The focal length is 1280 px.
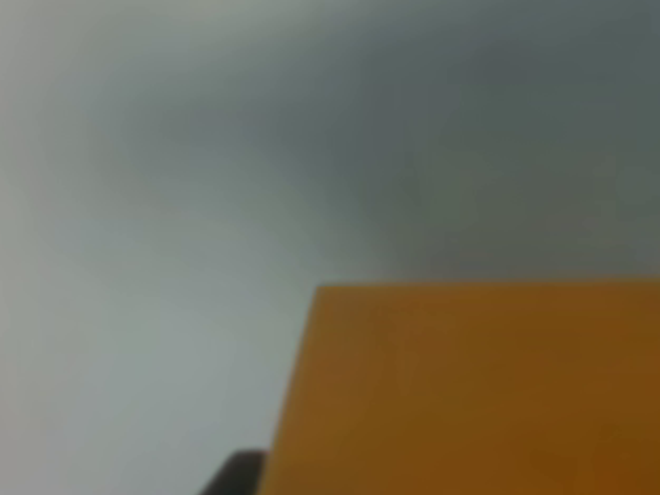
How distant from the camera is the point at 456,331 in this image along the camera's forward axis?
0.424 feet

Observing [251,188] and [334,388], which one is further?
[251,188]

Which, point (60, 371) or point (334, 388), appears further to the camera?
point (60, 371)

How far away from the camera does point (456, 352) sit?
0.13 m

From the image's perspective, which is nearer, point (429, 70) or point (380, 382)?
point (380, 382)

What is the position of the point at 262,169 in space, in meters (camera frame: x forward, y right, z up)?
(0.176, -0.009, 0.011)

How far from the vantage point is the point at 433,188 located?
17.3 cm

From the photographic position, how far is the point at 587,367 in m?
0.12

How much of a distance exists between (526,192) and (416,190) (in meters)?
0.01

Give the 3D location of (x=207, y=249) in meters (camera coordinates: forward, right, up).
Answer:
(0.182, -0.017, 0.000)

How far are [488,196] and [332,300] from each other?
0.142 ft

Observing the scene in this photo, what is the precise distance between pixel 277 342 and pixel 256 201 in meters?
0.02

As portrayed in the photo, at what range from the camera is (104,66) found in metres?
0.17

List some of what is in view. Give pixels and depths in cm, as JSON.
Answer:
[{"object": "orange cube", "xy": [523, 493], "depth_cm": 10.7}]

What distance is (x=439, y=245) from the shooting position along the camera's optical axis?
17.6cm

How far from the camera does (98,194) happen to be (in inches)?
7.16

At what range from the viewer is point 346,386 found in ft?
0.40

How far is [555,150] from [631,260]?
0.063 feet
